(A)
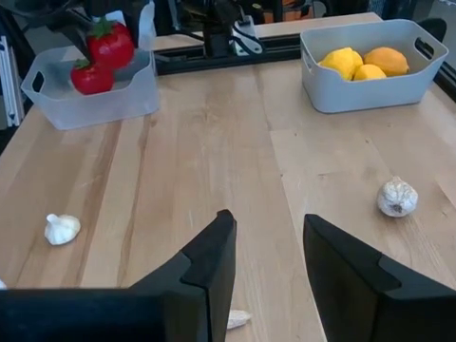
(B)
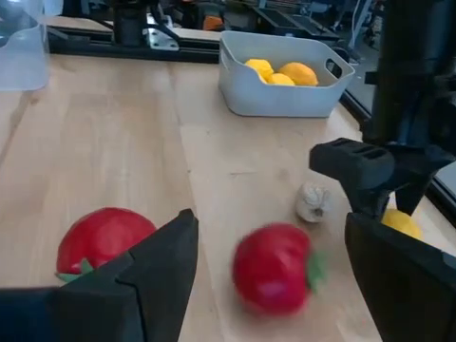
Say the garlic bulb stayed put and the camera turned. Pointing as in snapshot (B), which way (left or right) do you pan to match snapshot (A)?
left
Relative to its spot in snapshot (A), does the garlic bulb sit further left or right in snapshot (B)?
left
